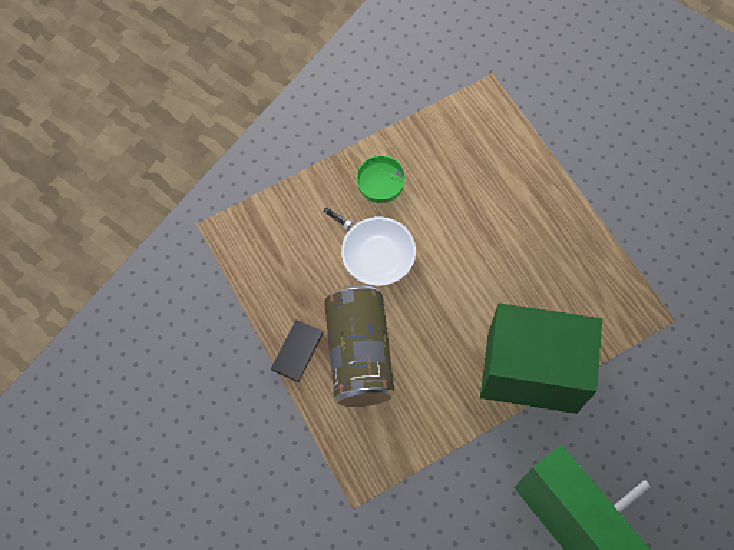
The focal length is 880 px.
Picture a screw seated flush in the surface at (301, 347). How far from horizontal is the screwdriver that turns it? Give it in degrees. 90°.
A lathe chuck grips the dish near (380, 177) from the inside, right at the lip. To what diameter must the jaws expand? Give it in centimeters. 5.7cm.
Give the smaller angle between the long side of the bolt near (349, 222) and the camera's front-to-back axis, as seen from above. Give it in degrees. 50°.
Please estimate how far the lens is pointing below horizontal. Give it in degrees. 69°.
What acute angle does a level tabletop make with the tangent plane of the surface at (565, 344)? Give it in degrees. 0°.
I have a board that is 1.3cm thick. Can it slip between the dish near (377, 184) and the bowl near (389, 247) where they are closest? Yes.
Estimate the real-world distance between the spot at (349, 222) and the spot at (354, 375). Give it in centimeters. 20.7cm.
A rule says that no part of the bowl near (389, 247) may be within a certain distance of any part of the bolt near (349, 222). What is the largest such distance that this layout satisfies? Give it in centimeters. 0.7cm.
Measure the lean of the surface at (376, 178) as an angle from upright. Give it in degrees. 90°.
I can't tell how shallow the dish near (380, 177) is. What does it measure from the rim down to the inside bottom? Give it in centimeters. 1.5cm.
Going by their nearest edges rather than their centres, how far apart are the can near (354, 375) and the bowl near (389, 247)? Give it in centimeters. 1.4cm.
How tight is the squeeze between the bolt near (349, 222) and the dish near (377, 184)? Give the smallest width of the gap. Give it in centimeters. 3.3cm.
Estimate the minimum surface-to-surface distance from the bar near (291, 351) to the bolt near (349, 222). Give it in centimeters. 12.5cm.
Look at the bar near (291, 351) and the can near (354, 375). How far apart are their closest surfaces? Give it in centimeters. 1.3cm.
